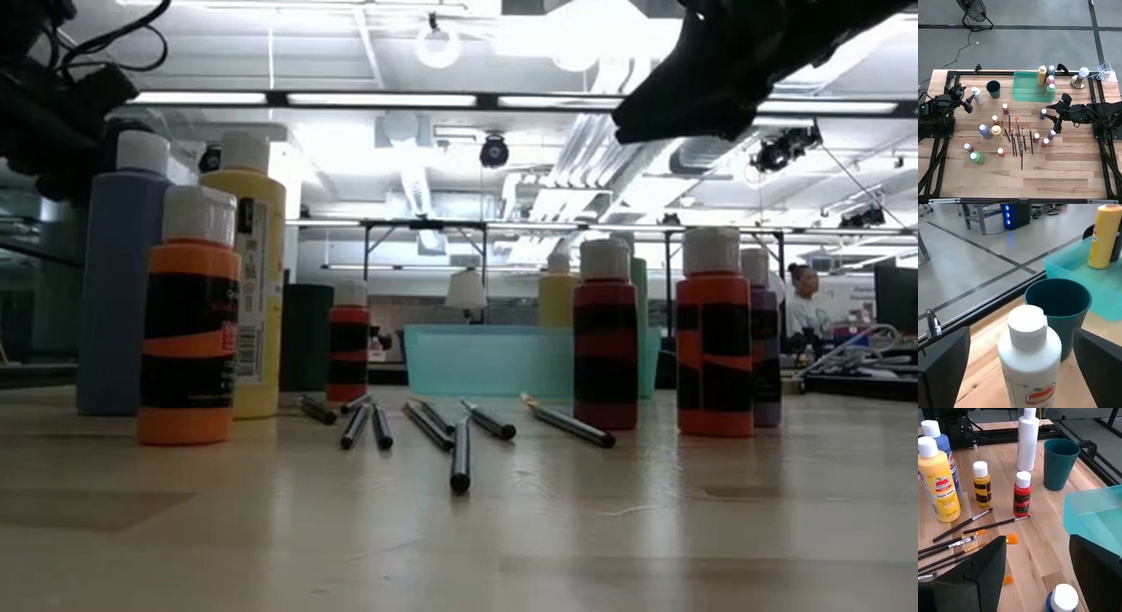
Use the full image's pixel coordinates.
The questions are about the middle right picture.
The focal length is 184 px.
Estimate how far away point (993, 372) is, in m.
0.275
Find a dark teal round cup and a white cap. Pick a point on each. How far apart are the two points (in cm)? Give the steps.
Dark teal round cup: pixel (1058, 312), depth ≈ 27.8 cm
White cap: pixel (1028, 326), depth ≈ 11.8 cm
Difference in the image plane ≈ 6.6 cm
Depth difference = 27.8 − 11.8 = 16.0 cm
Total distance = √(difference in the image plane² + depth difference²) = √(6.6² + 16.0²) = 17.3 cm
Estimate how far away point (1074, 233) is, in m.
2.897
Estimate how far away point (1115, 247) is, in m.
0.441
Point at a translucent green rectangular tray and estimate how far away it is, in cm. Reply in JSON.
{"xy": [1118, 294], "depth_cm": 27.9}
